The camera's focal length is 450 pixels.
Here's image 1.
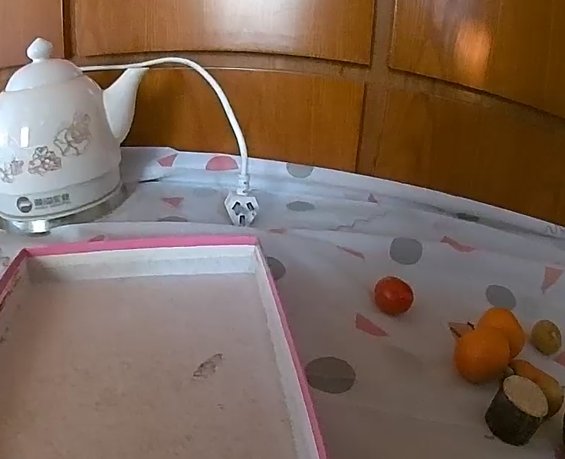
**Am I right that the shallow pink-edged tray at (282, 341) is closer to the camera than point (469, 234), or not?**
Yes.

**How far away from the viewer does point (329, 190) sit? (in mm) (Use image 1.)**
517 mm.

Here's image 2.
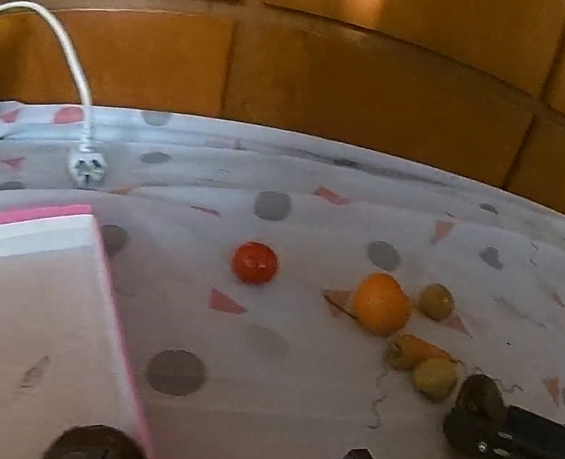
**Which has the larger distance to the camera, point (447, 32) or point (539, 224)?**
Point (539, 224).

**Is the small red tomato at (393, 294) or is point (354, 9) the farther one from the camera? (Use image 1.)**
Point (354, 9).

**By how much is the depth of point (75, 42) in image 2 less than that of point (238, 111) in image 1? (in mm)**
118 mm.

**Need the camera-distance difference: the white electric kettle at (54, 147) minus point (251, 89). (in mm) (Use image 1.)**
-140 mm.

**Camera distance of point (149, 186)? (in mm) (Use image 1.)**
507 mm.

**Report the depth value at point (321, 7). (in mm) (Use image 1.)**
466 mm.

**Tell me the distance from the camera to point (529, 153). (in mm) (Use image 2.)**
547 mm.

